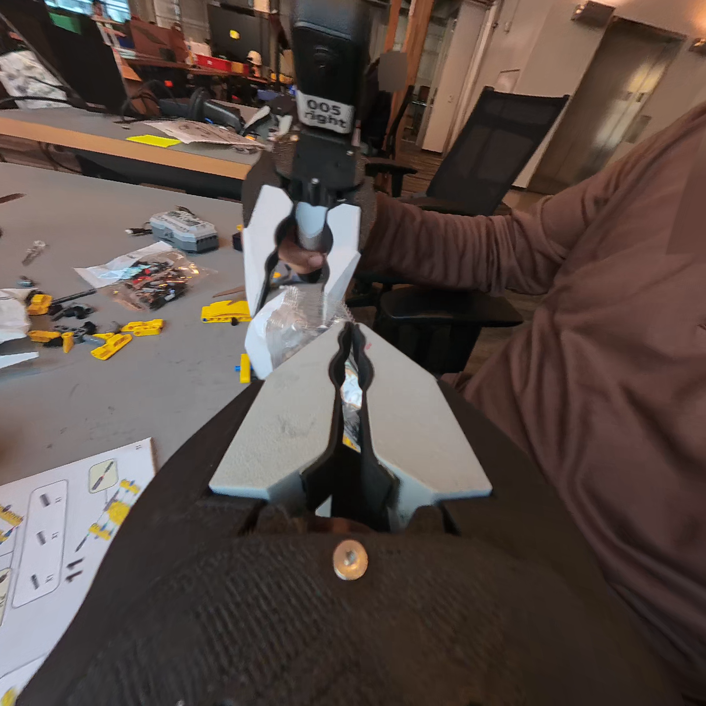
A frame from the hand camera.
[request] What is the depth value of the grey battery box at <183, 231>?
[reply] 44.9 centimetres
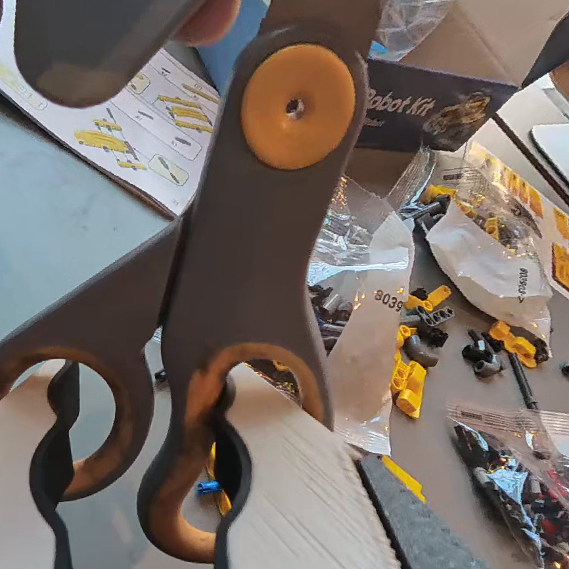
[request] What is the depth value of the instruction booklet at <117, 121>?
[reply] 30.0 centimetres
